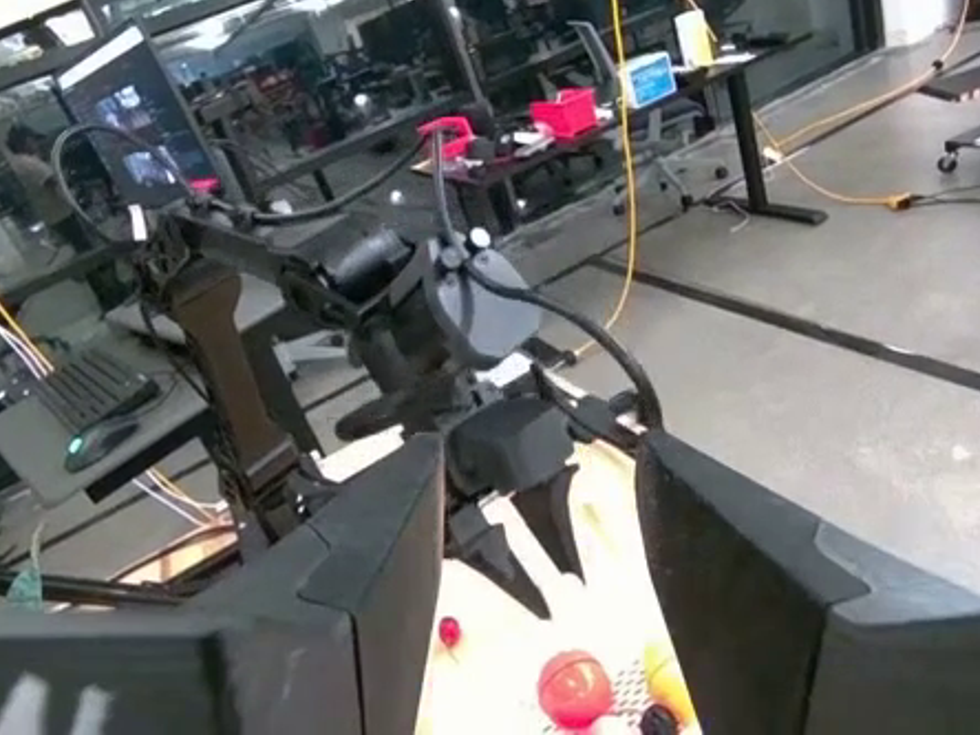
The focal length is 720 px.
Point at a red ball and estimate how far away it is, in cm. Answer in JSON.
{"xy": [572, 691], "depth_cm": 51.8}
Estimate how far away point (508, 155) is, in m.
2.61
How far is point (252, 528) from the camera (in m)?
0.84
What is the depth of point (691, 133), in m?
4.59
